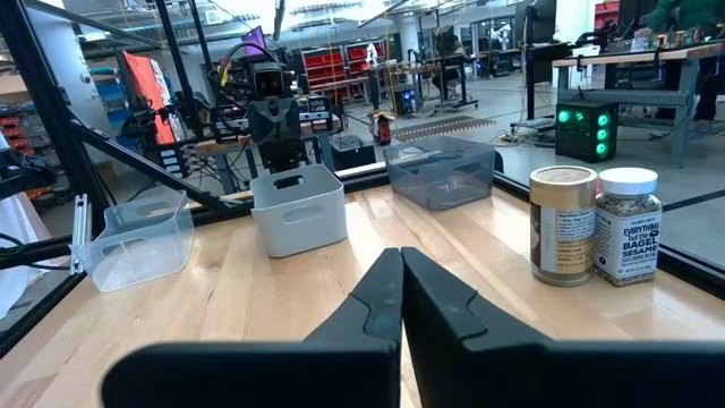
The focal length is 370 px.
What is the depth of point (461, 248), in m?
0.466
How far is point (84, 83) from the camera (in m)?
3.584
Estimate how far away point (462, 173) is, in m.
0.554
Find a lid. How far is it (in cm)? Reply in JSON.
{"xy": [628, 180], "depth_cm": 32.4}
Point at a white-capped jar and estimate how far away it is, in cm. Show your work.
Location: (628, 204)
Edge pixels: (626, 284), (630, 168)
Size in the image = sqrt((630 - 626)^2 + (284 - 168)^2) = 116 px
Actual size ≈ 11.1 cm
Depth = focal length * actual size / size in the image = 370 * 11.1 / 116 = 35.4 cm
